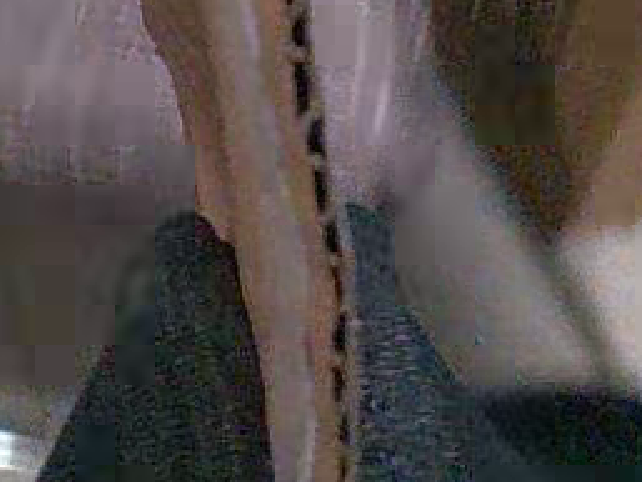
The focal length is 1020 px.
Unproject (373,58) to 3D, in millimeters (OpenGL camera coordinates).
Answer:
(21, 79, -447)

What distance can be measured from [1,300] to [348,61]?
0.48 m

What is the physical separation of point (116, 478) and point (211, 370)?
1.0 centimetres

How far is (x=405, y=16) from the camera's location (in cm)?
46.9

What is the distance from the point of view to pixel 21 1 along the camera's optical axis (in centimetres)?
44.2

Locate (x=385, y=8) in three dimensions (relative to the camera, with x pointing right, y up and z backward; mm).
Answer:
(28, 104, -463)

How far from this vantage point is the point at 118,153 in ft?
1.38

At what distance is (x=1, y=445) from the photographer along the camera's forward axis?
754 mm

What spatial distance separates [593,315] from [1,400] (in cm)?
47.7

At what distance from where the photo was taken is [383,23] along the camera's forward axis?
45.8 cm

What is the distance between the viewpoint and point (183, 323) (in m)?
0.07

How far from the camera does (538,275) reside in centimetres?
88.4

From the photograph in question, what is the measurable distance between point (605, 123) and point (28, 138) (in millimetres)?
481

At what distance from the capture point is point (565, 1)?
76.2 cm

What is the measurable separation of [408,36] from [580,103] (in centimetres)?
35.9

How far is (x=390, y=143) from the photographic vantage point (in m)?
0.43

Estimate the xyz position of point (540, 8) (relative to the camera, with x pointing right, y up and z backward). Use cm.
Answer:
(16.3, 17.6, -79.6)
